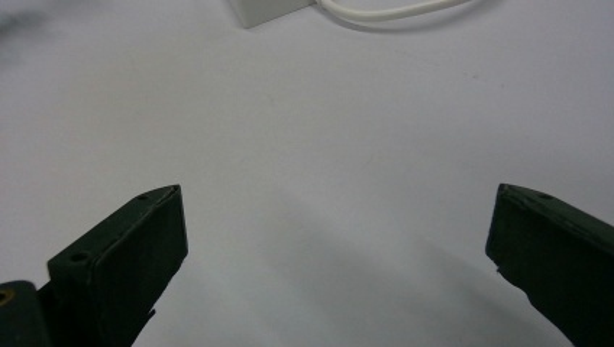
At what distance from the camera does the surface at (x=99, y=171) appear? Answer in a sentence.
The camera is separated from the surface at (x=99, y=171) by 18.8 cm.
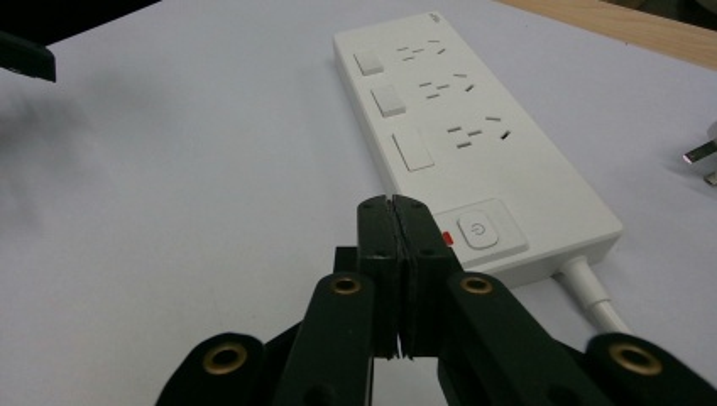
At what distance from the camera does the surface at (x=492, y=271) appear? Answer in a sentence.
The camera is separated from the surface at (x=492, y=271) by 15.2 cm.
